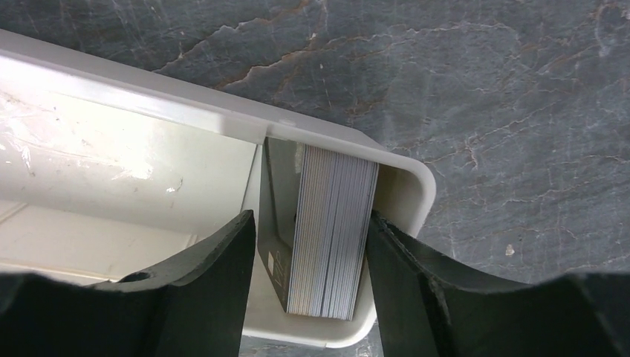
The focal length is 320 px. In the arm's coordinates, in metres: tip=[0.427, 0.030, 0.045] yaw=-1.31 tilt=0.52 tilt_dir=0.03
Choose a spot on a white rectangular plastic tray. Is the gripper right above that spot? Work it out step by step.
White rectangular plastic tray: pixel (130, 144)
Spot straight below the gripper: (309, 215)
Error right in the image ~ -0.087 m
Error up in the image ~ 0.028 m
Image right, in the arm's axes = (cos(yaw), sin(yaw)) = (cos(-1.31), sin(-1.31)) = (0.258, -0.966)
Image up, in the arm's axes = (-sin(yaw), cos(yaw)) = (0.966, 0.258)
Move = error right * image right + error up * image up = -0.087 * (0.258, -0.966) + 0.028 * (0.966, 0.258) = (0.005, 0.091) m
New position = tip + move = (0.427, 0.030) + (0.005, 0.091) = (0.432, 0.121) m
Length of the move = sqrt(0.005**2 + 0.091**2) = 0.091 m
Lined up (within 0.02 m)? 0.091 >= 0.02, so no
